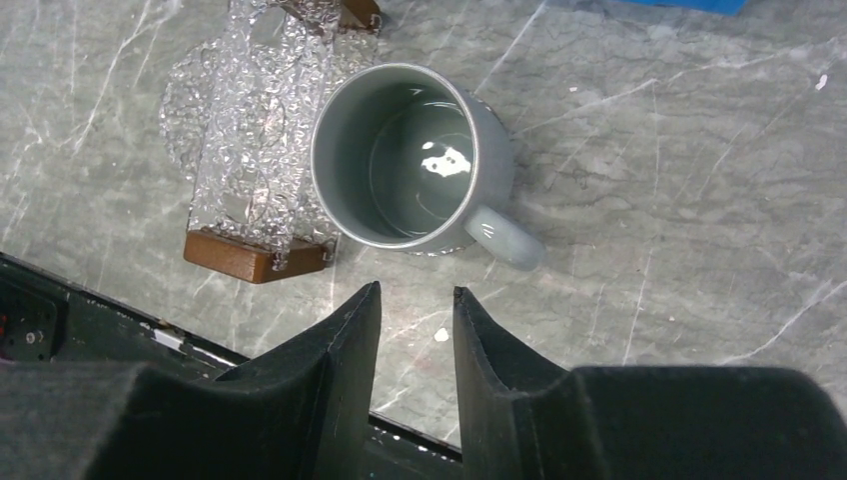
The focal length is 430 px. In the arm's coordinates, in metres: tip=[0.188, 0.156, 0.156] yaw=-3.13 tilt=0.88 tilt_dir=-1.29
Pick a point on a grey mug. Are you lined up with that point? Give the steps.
Grey mug: pixel (413, 157)
Where the gripper would land if lowered straight down: (491, 259)
Offset right in the picture ≈ -0.051 m
Offset up in the picture ≈ 0.069 m
Picture right, in the arm's axes = (cos(yaw), sin(yaw)) = (cos(-3.13), sin(-3.13)) = (-1.000, -0.012)
Picture up, in the arm's axes = (-sin(yaw), cos(yaw)) = (0.012, -1.000)
Move = offset right · picture right + offset up · picture up = -0.051 · (-1.000, -0.012) + 0.069 · (0.012, -1.000) = (0.052, -0.068) m
Goal = tip + move = (0.188, 0.156) + (0.052, -0.068) = (0.240, 0.088) m
Distance to move = √(0.052² + (-0.068)²) = 0.086 m
Lined up (within 0.02 m)? 0.086 ≥ 0.02, so no
